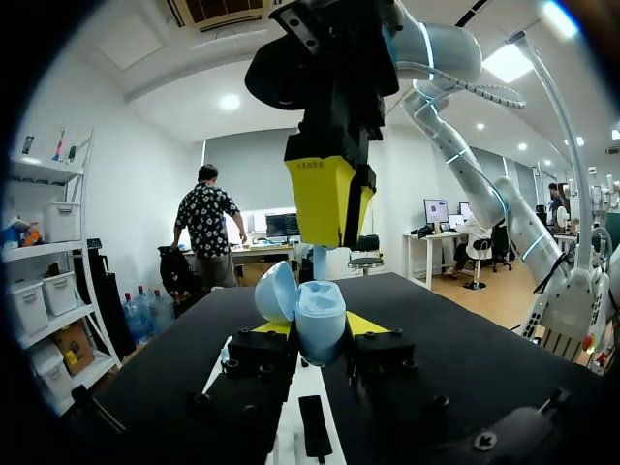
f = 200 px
| distance from the light-blue earbud case @ (321, 321) to point (238, 117) | 2937 millimetres |
| front-most of point (299, 169), point (238, 117) | Point (299, 169) |
| camera-nearest of point (232, 150) and the small pale-blue earbud @ (319, 262) | The small pale-blue earbud @ (319, 262) |
| farther from lens, the light-blue earbud case @ (321, 321) or point (335, 379) | Point (335, 379) |
| point (410, 128) z-depth | 2802 millimetres |
| real distance point (410, 128) to the small pale-blue earbud @ (319, 262) | 3573 millimetres |
| foreground pick, point (417, 177) vs point (379, 299) | Point (379, 299) |
